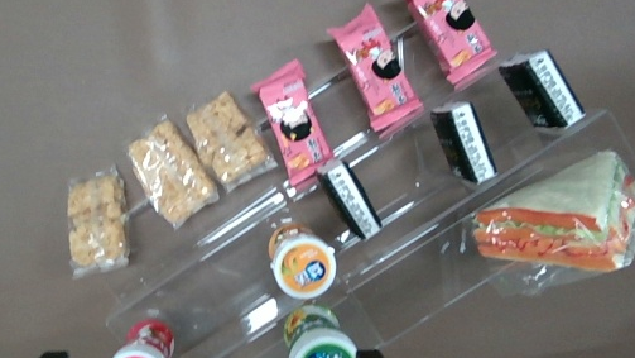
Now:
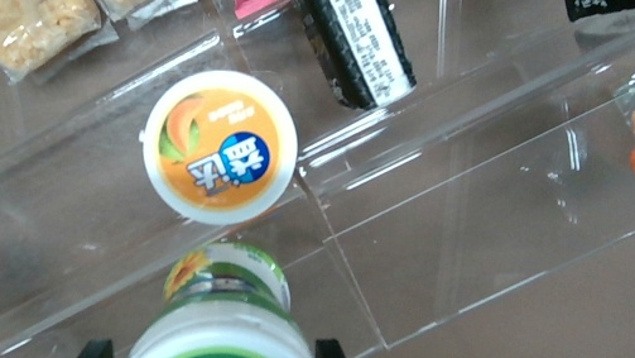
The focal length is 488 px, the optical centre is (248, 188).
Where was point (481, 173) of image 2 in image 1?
[433, 244]
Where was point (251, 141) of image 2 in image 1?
[317, 263]
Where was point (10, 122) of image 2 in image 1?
[163, 244]
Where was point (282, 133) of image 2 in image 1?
[329, 259]
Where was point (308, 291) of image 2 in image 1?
[341, 323]
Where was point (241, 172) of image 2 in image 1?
[314, 276]
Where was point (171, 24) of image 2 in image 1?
[248, 185]
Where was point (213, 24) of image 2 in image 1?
[272, 180]
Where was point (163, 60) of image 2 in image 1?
[246, 201]
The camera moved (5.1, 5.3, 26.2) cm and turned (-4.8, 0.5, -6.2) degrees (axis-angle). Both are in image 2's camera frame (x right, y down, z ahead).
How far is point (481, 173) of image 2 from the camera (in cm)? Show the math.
In image 1: (433, 244)
Lens distortion: small
With the camera's turn undone = (433, 244) rotated by (4.8, -0.5, 6.2) degrees = (422, 222)
Disparity in x = 422 - 481 = -59 px
Pixels from centre = 422 - 248 = 174 px
Depth = (focal length * move right - pixels from centre * move ahead) / disparity = (488 * 5.1 - 174 * 26.2) / (-59) = (2488.8 - 4558.8) / (-59) = -2070 / (-59) = 35.1 cm
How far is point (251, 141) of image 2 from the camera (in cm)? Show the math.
In image 1: (317, 263)
Lens distortion: small
With the camera's turn undone = (317, 263) rotated by (4.8, -0.5, 6.2) degrees = (306, 228)
Disparity in y = 228 - 141 = 87 px
Pixels from centre = 228 - 188 = 40 px
Depth = (focal length * move down - pixels from centre * move ahead) / disparity = (488 * 5.3 - 40 * 26.2) / 87 = (2586.4 - 1048) / 87 = 1538.4 / 87 = 17.7 cm
